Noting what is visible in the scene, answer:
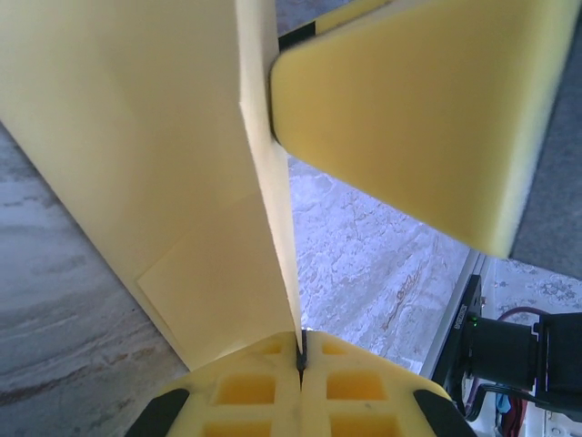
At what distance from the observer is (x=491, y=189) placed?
4.2 cm

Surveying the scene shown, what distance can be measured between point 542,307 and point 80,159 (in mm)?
757

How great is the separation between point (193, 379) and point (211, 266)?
0.084 feet

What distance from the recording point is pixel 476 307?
16.89 inches

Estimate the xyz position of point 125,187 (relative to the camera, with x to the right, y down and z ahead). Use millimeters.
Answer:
(-33, -6, 69)

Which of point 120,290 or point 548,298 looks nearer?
point 120,290

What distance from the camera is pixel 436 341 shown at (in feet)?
1.032

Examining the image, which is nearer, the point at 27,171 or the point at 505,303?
the point at 27,171

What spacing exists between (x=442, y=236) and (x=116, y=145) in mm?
299

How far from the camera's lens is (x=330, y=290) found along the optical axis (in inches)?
6.01

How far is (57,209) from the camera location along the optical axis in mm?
66

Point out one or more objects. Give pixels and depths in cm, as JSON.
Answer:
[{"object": "paper", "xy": [165, 163], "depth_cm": 7.0}]

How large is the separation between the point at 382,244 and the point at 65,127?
0.166 metres

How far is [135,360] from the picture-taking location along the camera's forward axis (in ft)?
0.263

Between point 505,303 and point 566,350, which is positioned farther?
point 505,303

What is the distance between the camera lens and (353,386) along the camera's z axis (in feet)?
0.227

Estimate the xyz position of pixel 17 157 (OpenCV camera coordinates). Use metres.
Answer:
(-0.048, -0.011, 0.061)

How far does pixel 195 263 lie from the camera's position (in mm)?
81
